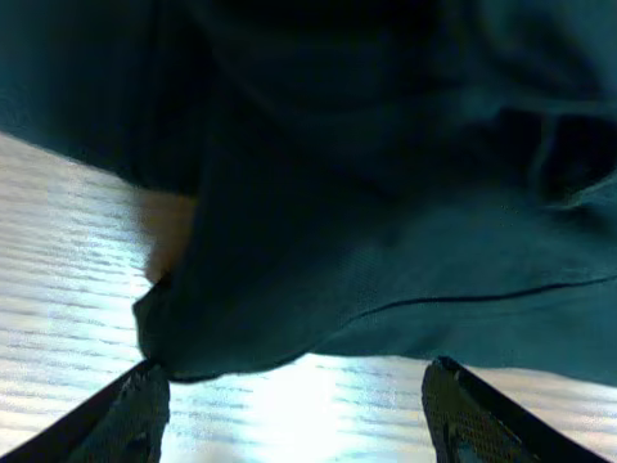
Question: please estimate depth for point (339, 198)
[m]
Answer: 0.130 meters

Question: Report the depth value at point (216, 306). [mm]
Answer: 133 millimeters

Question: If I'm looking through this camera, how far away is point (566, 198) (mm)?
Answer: 139 millimeters

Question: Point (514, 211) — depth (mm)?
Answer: 138 millimeters

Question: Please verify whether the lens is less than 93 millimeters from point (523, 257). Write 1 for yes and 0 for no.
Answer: 0

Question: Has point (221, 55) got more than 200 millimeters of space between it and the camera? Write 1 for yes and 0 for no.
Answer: 0

